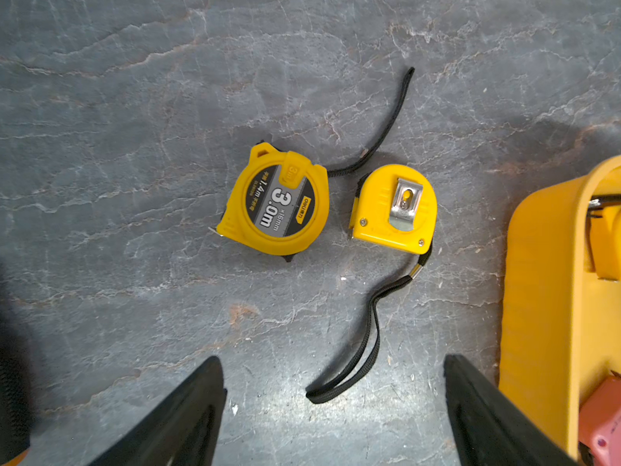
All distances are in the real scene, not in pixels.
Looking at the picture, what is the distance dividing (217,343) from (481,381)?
0.155 m

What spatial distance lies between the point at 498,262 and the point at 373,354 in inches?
4.91

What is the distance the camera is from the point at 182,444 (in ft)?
0.270

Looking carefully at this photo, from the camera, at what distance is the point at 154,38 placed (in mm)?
184

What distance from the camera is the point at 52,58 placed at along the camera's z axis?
7.03 inches

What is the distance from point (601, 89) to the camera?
0.215 m

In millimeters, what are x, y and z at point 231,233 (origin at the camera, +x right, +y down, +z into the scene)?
(-45, 0, 155)

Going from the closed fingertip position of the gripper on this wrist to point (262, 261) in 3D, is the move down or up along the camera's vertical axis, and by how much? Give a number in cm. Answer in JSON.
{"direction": "up", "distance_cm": 3.0}

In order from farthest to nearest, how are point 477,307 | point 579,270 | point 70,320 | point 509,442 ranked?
point 477,307
point 70,320
point 579,270
point 509,442

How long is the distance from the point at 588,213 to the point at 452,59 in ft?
0.552

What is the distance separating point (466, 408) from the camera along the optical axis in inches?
3.11

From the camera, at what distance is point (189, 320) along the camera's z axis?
0.179 m

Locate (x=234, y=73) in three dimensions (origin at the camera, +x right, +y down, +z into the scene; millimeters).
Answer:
(-53, -107, 188)

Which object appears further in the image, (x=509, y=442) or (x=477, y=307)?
(x=477, y=307)

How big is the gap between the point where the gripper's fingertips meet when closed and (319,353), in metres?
0.094

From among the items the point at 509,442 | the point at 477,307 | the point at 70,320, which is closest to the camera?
the point at 509,442

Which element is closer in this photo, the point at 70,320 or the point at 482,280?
the point at 70,320

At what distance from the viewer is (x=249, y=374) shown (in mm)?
180

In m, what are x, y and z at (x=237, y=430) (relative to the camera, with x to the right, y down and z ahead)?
(-0.047, 0.121, 0.178)

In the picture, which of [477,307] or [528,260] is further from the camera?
[477,307]

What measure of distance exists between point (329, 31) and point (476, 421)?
0.234 m

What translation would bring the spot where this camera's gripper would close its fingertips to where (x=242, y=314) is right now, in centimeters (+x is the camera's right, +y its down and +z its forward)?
(-5.3, 0.3, 8.5)

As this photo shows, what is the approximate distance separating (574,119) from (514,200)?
0.318ft

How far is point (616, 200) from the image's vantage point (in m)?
0.188

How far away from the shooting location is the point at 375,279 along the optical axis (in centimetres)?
19.0

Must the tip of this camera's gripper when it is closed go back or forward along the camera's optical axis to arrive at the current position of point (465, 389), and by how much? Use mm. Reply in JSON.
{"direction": "back", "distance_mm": 17}

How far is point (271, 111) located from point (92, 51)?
0.392 ft
